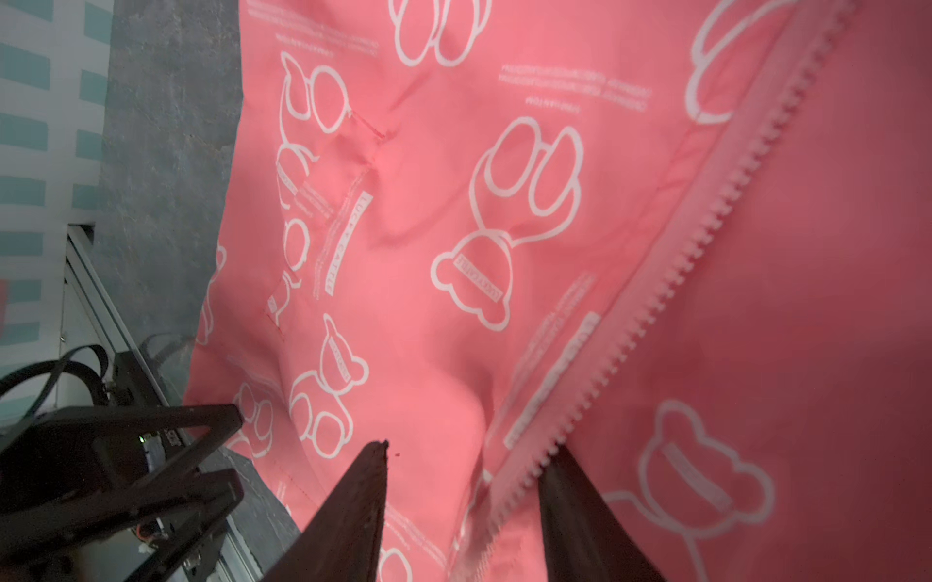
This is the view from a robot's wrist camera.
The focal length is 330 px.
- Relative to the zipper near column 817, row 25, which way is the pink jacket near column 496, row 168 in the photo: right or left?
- Left
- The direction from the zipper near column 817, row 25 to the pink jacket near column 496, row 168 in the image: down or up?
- Down
